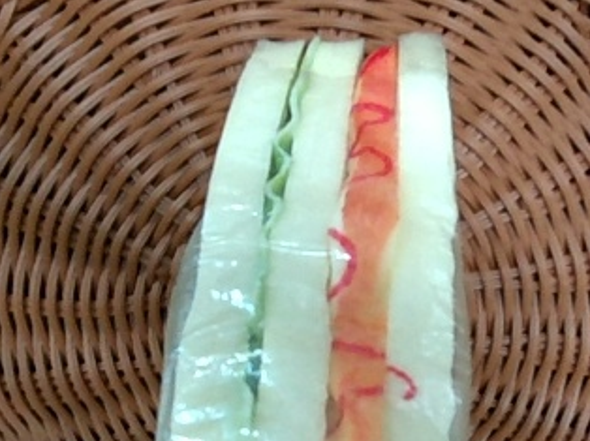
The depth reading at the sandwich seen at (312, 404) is 122 millimetres.
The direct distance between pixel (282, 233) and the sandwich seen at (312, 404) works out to 34 millimetres.
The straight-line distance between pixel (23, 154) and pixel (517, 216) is 137 millimetres.
